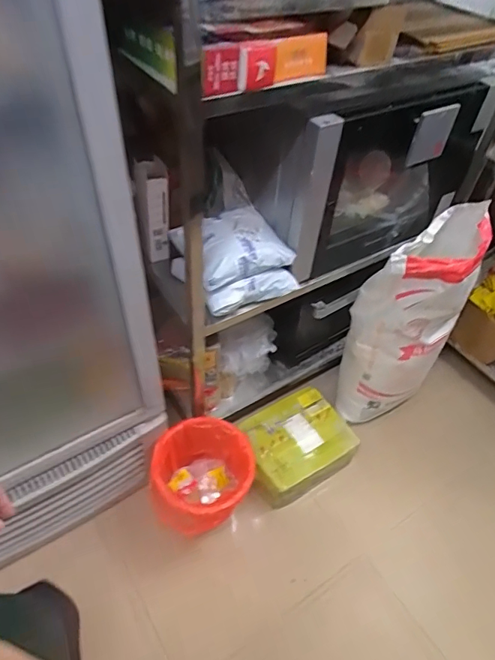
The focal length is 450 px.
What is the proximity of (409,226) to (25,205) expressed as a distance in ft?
3.29

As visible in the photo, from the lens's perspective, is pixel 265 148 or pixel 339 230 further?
pixel 339 230

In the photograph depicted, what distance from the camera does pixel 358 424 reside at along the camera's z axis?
5.225 ft

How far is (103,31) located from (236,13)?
8.67 inches

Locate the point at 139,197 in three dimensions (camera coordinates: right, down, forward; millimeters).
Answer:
(-288, -351, 1185)

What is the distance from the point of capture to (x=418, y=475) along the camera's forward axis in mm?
1548

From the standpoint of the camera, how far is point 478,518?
1.48 meters

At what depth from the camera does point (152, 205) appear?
108.1cm

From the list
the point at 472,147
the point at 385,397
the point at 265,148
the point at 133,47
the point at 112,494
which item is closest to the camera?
the point at 133,47

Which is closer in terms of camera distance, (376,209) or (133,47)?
(133,47)

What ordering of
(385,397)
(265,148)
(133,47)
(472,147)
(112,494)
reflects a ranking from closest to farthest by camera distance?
(133,47) → (265,148) → (472,147) → (112,494) → (385,397)

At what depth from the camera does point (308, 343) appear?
5.063 feet

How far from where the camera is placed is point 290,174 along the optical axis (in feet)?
3.29

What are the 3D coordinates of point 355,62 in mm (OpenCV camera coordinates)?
(192, -478, 798)

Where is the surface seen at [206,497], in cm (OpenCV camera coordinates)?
(-11.7, 47.8, 127.3)

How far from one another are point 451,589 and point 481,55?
1.61 metres

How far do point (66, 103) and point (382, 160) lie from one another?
903 millimetres

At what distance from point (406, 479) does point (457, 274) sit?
0.78 meters

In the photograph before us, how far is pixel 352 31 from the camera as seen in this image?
766 mm

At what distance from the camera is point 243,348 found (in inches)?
55.30

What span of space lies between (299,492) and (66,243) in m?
0.98

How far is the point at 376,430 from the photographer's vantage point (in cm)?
166.8
